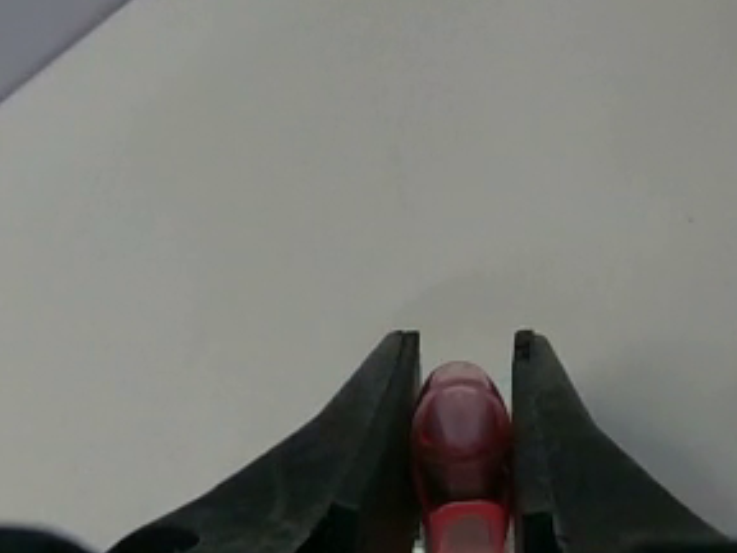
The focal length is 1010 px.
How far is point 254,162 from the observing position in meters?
0.41

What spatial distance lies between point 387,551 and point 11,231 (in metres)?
0.40

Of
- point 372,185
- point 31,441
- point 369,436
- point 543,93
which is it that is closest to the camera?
point 369,436

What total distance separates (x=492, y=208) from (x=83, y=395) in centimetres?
19.3

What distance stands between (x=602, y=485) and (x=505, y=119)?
287 mm

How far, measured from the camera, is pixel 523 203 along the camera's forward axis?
35.7 cm

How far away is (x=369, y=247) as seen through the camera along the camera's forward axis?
0.38 metres

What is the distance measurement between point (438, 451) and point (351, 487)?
0.03 meters

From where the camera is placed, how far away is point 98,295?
1.440ft

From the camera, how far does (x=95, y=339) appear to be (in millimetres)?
437

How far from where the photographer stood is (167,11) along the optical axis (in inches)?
17.27

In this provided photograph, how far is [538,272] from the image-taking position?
13.85 inches

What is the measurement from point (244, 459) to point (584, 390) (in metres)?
0.14

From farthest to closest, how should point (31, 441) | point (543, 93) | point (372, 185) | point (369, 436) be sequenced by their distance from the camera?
point (31, 441), point (372, 185), point (543, 93), point (369, 436)

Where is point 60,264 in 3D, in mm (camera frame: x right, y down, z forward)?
(-130, -5, 450)

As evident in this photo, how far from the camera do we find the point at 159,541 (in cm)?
7.8

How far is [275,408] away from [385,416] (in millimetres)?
289

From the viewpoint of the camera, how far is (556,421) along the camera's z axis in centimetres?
10.5

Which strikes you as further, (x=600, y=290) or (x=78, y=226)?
(x=78, y=226)

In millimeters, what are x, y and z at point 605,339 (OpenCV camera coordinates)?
(81, 21, 338)

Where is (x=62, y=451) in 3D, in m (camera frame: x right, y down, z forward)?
(-0.125, 0.072, 0.439)

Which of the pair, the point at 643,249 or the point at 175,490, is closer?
the point at 643,249
